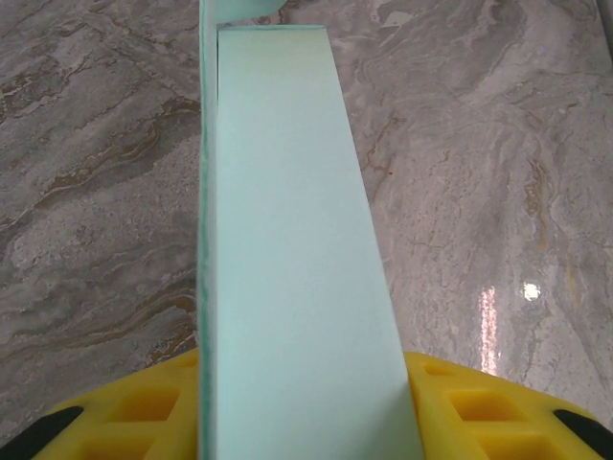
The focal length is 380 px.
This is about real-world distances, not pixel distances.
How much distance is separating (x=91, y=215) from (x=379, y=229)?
189 millimetres

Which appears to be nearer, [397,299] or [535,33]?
[397,299]

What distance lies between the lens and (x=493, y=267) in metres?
0.24

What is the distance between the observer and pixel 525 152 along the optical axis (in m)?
0.29

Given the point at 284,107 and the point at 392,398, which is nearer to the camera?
the point at 392,398

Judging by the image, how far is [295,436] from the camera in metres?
0.06

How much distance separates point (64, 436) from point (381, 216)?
0.22 metres

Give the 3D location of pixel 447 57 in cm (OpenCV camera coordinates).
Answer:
(12.3, -15.5, 33.6)

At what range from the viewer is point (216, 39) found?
0.12 m

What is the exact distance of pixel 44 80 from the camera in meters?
0.30

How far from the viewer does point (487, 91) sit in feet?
1.04

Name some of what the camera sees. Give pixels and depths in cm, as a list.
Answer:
- box (287,240): 8.7 cm

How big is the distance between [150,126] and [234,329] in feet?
0.83

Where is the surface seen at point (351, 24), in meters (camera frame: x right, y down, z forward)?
(0.039, -0.195, 0.353)

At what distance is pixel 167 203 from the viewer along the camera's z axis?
0.822 ft

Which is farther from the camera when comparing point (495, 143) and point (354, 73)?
point (354, 73)

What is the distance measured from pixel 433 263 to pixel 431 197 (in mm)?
50

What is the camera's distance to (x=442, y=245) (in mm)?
245
